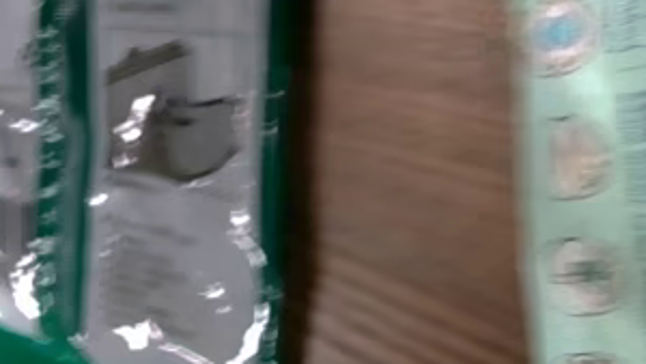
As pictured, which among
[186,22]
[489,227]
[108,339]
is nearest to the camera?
[489,227]

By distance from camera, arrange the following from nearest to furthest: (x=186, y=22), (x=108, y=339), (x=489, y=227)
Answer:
(x=489, y=227), (x=186, y=22), (x=108, y=339)

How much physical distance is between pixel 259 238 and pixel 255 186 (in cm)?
1.3

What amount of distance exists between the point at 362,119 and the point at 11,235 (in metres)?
0.121

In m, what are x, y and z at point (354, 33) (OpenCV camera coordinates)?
(0.007, -0.033, 0.156)

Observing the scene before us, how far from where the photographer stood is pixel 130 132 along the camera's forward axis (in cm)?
18.5

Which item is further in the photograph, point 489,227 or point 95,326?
point 95,326

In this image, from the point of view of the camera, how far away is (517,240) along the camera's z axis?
141 millimetres

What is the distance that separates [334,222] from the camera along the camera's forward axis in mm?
166

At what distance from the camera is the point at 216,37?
0.538ft

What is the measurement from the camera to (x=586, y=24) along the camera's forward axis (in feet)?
0.358

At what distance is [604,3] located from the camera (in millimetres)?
107

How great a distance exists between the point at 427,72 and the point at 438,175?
22 millimetres

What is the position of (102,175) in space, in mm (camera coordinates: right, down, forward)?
(-60, -2, 192)

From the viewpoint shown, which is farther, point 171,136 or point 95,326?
point 95,326

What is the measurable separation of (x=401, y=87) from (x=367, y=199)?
27 mm

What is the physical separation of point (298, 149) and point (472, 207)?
0.046 meters

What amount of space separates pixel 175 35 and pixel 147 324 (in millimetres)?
78

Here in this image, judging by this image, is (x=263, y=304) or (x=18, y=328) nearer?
(x=263, y=304)

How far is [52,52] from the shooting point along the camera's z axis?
19.5 centimetres

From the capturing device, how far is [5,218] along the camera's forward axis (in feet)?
0.699

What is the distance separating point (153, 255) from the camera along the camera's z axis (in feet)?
0.611

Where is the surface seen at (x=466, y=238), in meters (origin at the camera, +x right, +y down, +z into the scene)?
(0.030, 0.012, 0.147)
